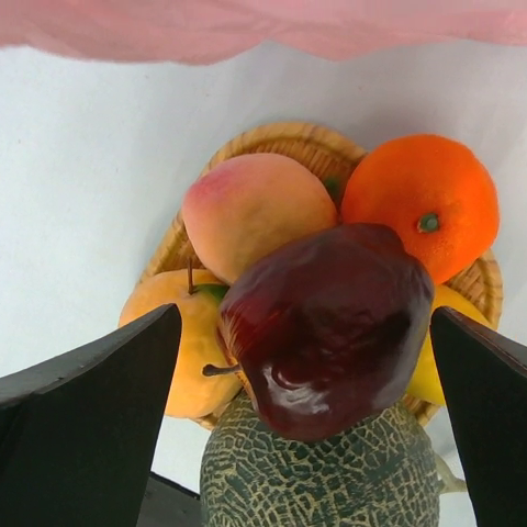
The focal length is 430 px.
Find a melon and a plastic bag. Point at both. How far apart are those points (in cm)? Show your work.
Melon: pixel (371, 477), depth ≈ 17.4 cm
Plastic bag: pixel (195, 32), depth ≈ 23.8 cm
Gap across the image ≈ 23.4 cm
Depth gap = 23.8 - 17.4 = 6.4 cm
Straight-line distance = √(gap across the image² + depth gap²) = √(23.4² + 6.4²) = 24.3 cm
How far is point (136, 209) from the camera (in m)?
0.265
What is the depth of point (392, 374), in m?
0.158
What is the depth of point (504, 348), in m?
0.103
